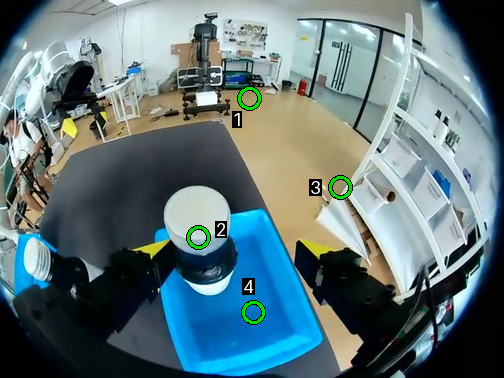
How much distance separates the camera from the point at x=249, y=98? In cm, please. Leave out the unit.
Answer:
291.4
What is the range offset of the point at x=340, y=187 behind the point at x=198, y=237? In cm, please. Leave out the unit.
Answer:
142.1
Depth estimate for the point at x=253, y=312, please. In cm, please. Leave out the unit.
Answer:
20.1
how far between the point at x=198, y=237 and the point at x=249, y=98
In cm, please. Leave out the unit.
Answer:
329.4
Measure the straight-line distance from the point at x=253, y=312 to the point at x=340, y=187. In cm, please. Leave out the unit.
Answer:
163.8
